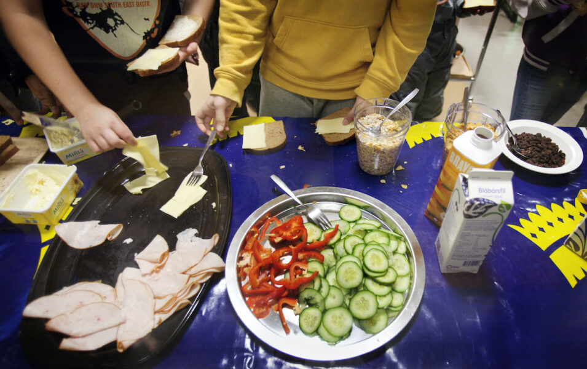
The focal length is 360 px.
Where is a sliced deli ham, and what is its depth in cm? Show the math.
Position in the image: (86, 319)
Endpoints: (45, 327), (122, 312)
Apparent size = √((122 − 45)² + (327 − 312)²) = 78 px
True size ≈ 13.3 cm
Depth = focal length × true size ÷ apparent size = 360 × 13.3 ÷ 78 = 61.4 cm
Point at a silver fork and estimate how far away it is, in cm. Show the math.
Position in the image: (309, 209)
Endpoints: (271, 174), (331, 227)
Apparent size = √((331 − 271)² + (227 − 174)²) = 80 px
True size ≈ 16.9 cm
Depth = focal length × true size ÷ apparent size = 360 × 16.9 ÷ 80 = 76.0 cm
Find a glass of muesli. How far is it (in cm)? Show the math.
Position in the image: (380, 134)
Endpoints: (375, 174), (384, 98)
Apparent size = √((384 − 375)² + (174 − 98)²) = 77 px
True size ≈ 17.9 cm
Depth = focal length × true size ÷ apparent size = 360 × 17.9 ÷ 77 = 83.7 cm
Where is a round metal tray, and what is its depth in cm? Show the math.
Position in the image: (297, 336)
Endpoints: (252, 333), (402, 218)
Apparent size = √((402 − 252)² + (333 − 218)²) = 189 px
True size ≈ 34.2 cm
Depth = focal length × true size ÷ apparent size = 360 × 34.2 ÷ 189 = 65.1 cm
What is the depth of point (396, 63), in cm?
87.3
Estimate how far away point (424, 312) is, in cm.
66.7
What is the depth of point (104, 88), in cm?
101.6
